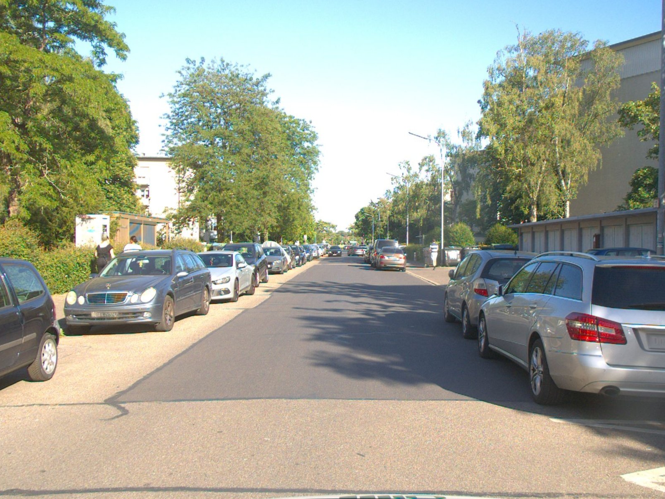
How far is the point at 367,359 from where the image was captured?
30.4ft

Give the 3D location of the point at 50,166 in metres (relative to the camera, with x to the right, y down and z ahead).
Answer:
(-10.36, -2.91, 25.01)

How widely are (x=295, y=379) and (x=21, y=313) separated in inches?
120

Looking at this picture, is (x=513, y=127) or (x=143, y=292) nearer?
(x=143, y=292)

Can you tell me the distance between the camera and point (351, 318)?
14.4 metres

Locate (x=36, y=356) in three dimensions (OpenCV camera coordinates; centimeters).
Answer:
(-335, 116, 773)

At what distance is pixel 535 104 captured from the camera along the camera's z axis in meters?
52.2

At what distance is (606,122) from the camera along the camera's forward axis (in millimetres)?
52435

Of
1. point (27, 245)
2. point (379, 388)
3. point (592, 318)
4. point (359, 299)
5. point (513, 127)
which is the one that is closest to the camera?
point (592, 318)

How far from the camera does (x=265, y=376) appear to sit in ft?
26.0

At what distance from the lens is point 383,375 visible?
26.4 ft

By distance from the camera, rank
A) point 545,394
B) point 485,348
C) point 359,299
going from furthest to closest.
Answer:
point 359,299, point 485,348, point 545,394

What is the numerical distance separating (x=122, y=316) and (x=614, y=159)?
48599mm

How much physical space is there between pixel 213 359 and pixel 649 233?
22.1m

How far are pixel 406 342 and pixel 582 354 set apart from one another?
5.11m

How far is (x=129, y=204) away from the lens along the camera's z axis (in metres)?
54.3

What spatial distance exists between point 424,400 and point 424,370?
1.74 metres

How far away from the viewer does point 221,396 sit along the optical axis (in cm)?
702

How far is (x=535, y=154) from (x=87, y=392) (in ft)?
144

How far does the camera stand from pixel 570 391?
645 centimetres

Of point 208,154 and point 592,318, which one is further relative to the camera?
point 208,154

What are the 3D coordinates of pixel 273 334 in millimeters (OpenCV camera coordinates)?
(-1020, 1400, 11632)

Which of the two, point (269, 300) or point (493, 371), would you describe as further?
point (269, 300)
